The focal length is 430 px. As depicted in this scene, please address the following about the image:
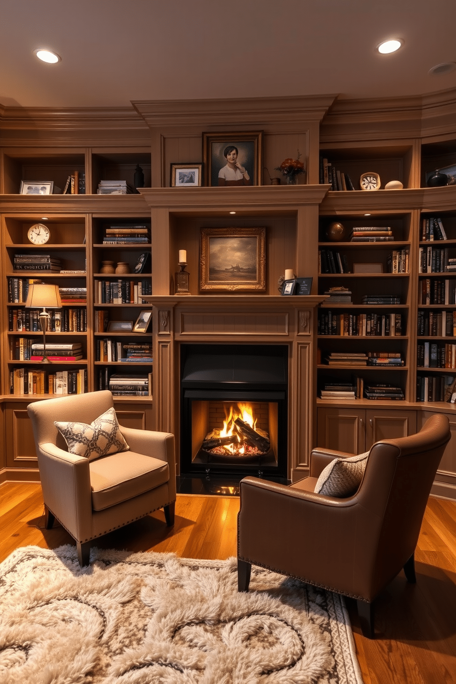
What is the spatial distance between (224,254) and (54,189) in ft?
5.56

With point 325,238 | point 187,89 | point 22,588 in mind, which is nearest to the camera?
point 22,588

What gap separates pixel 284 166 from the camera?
3432 millimetres

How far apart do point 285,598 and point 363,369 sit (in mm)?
2179

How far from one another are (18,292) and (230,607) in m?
3.16

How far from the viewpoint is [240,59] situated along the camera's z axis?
2.88 metres

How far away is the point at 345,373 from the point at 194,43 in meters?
2.83

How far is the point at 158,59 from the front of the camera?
2873mm

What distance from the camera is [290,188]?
11.2 ft

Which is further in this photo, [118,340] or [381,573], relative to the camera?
[118,340]

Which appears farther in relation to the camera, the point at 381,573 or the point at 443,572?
the point at 443,572

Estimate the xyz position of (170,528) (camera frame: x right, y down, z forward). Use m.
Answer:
(-0.39, 1.26, 2.89)

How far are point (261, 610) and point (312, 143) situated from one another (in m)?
3.28

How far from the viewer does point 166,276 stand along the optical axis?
3631 millimetres

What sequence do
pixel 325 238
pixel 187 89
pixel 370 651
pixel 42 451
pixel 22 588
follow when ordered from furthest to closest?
pixel 325 238 > pixel 187 89 > pixel 42 451 > pixel 22 588 > pixel 370 651

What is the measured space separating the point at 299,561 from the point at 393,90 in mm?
3362

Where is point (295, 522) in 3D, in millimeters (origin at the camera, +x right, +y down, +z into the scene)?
(317, 850, 2016)

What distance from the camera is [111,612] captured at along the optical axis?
6.59 feet

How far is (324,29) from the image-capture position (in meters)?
2.57

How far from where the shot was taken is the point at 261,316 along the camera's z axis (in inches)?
141

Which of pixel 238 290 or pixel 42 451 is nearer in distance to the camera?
pixel 42 451

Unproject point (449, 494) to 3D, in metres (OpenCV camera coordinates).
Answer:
(1.77, 1.22, 3.42)

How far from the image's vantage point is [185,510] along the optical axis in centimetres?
318
